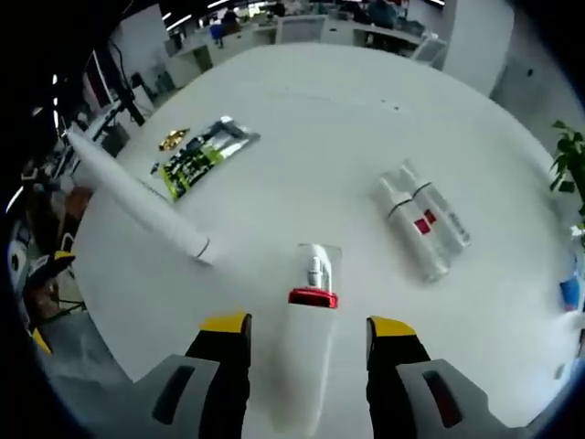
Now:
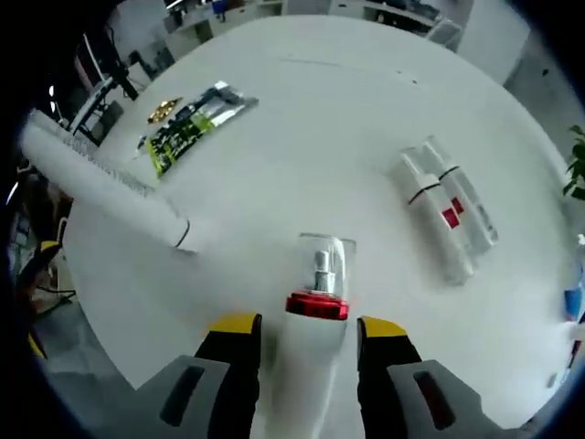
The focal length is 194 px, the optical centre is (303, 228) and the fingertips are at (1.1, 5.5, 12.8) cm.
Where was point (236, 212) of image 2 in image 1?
[245, 230]
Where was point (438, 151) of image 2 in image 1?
[412, 172]
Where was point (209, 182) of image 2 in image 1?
[222, 206]
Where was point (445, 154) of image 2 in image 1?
[418, 174]
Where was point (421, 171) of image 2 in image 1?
[396, 190]
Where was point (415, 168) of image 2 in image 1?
[391, 189]
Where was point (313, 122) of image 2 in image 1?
[307, 153]
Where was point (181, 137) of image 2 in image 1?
[193, 166]
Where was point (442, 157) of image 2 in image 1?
[416, 177]
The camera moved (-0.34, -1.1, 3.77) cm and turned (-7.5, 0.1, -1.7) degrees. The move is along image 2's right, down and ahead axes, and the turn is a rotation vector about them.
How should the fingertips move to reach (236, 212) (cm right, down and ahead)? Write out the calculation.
Same point in image 1: (245, 230)
Lens distortion: small
With the camera's turn undone = (245, 230) rotated by (7.5, -0.1, 1.7) degrees = (245, 203)
Parallax in x = 245 - 236 = 9 px, too small to triangulate
Depth ≈ 16.2 cm
Right of the camera ≈ -5.9 cm
Down from the camera ≈ -1.4 cm
From the fingertips = (right, down, depth) - fingertips = (-5.9, -1.4, 16.2) - (1.1, 5.5, 12.8) = (-7.0, -6.9, 3.4) cm
Is that point where the fingertips would close? no
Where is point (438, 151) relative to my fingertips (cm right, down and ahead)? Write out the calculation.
Same point in image 1: (412, 172)
Lens distortion: too large to triangulate
Depth ≈ 14.1 cm
Right of the camera ≈ 12.8 cm
Down from the camera ≈ -7.4 cm
From the fingertips = (right, down, depth) - fingertips = (12.8, -7.4, 14.1) - (1.1, 5.5, 12.8) = (11.7, -12.9, 1.3) cm
Is that point where the fingertips would close? no
